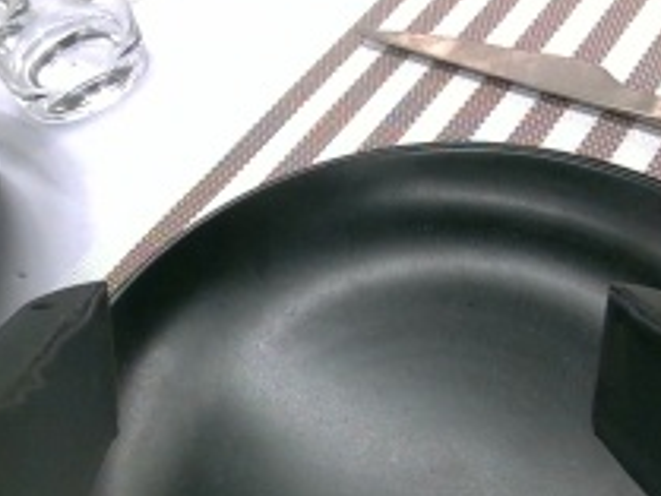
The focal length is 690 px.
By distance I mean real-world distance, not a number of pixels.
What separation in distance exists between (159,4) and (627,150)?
23.0 centimetres

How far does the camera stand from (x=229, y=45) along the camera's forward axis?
310mm

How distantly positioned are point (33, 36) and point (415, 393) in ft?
0.673

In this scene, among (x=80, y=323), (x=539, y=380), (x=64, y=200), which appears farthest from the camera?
(x=64, y=200)

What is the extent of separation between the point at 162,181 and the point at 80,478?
0.190 metres

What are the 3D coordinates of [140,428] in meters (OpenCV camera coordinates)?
(-0.053, 0.050, 0.186)

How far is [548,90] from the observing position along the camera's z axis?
0.254m

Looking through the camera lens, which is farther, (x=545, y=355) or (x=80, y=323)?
(x=545, y=355)

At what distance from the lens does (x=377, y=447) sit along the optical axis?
17.8 centimetres

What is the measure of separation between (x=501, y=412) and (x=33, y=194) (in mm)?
201

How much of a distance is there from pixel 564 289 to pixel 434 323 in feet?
0.121

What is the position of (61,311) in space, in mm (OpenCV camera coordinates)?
(-36, 8, 89)

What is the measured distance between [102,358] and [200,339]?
109 millimetres

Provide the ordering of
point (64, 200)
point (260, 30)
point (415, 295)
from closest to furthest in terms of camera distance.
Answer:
point (415, 295) < point (64, 200) < point (260, 30)

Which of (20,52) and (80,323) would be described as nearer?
(80,323)

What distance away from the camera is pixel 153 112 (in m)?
0.291

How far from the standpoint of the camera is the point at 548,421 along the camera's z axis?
0.174 meters

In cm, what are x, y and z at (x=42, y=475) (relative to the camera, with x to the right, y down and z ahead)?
(-3.3, 2.6, 7.5)

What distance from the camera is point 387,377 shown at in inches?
7.45

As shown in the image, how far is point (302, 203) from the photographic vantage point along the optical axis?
0.701ft

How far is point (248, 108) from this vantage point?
28.1cm

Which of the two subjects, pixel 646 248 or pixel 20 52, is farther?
pixel 20 52

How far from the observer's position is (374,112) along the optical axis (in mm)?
266
